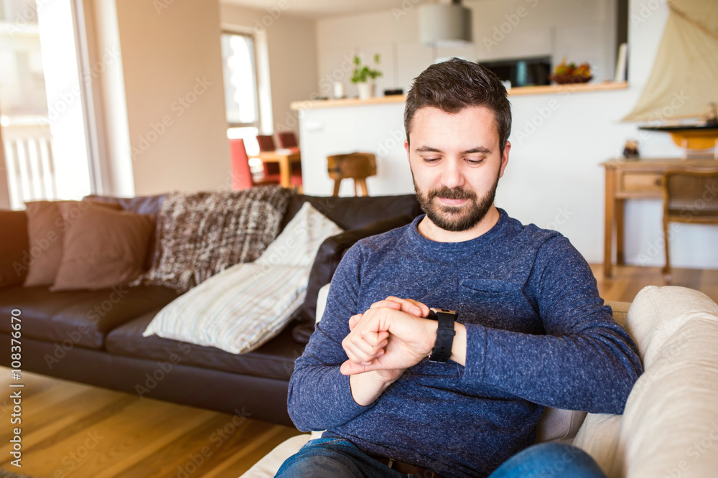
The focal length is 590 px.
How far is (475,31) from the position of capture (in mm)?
8102

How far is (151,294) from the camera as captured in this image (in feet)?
8.32

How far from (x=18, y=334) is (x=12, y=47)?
7.79 ft

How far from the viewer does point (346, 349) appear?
3.11 feet

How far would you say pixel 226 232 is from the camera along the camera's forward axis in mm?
2619

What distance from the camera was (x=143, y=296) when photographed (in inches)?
99.3

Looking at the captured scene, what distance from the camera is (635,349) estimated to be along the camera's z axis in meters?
0.95

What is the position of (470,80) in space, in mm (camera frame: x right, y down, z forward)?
(202, -288, 1065)

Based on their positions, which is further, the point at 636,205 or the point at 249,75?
the point at 249,75

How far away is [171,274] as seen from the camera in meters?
2.67

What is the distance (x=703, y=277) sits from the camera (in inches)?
150

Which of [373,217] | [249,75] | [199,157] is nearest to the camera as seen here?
[373,217]

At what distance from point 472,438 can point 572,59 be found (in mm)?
7581

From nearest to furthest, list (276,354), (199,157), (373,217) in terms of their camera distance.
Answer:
(276,354)
(373,217)
(199,157)

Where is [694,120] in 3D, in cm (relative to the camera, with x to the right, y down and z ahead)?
(219, -78, 384)

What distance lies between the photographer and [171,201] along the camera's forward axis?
288 centimetres

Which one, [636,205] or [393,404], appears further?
[636,205]

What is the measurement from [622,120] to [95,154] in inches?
150

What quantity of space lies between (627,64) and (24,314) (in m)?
3.97

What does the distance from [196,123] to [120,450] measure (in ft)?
11.0

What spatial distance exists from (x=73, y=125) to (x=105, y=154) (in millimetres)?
299

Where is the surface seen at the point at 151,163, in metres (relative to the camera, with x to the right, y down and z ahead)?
(-1.60, -0.58, 4.53)

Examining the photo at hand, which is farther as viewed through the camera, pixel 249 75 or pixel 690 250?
pixel 249 75
